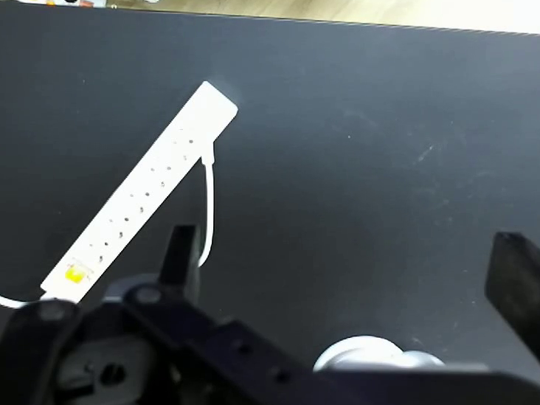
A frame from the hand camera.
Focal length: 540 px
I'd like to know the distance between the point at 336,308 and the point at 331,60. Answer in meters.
Roughly 0.317 m.
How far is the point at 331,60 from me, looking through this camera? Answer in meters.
Roughly 0.601 m.
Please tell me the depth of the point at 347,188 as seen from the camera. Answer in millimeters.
Roughly 653 mm.
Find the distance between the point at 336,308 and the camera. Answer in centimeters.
Roughly 71.2 cm.
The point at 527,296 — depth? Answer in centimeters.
Roughly 14.3 cm.
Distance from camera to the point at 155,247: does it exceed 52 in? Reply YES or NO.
NO.
